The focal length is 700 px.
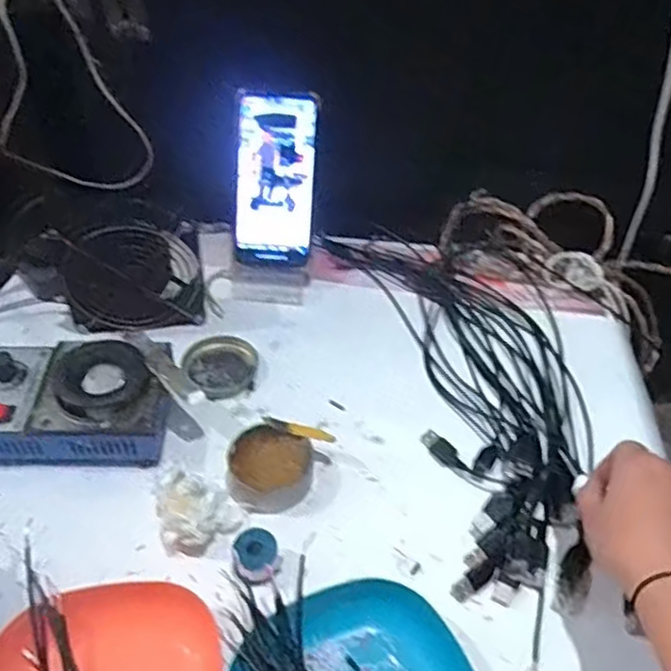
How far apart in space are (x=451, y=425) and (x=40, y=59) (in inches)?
19.25

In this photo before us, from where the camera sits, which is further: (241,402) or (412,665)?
(241,402)

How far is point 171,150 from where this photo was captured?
0.702m

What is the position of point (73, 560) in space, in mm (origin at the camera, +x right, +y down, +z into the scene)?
(-182, 156, 483)

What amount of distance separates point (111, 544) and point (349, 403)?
0.709ft

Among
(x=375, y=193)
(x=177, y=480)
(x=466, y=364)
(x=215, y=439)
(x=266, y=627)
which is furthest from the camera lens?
(x=375, y=193)

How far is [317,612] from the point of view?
0.439 meters

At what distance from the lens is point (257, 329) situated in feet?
2.133

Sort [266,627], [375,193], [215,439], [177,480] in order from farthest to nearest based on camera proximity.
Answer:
[375,193] → [215,439] → [177,480] → [266,627]

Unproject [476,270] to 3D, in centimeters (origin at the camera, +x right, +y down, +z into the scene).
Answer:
(14.3, -6.6, 70.8)

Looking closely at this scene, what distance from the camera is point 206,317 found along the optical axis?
0.660m

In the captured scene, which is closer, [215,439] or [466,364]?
[215,439]

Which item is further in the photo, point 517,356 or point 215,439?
point 517,356

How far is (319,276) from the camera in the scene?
69.8 centimetres

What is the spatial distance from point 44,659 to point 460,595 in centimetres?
26.5

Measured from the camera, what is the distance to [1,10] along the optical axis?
573 mm

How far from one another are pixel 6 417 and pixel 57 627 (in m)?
0.166

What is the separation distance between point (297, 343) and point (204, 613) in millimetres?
275

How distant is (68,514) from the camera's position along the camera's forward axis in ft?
1.661

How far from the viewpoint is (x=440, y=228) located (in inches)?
29.02

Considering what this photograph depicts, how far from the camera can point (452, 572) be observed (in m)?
0.482

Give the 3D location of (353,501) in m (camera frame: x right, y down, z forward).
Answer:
(0.014, 0.126, 0.526)

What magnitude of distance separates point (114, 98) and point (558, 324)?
0.477 m
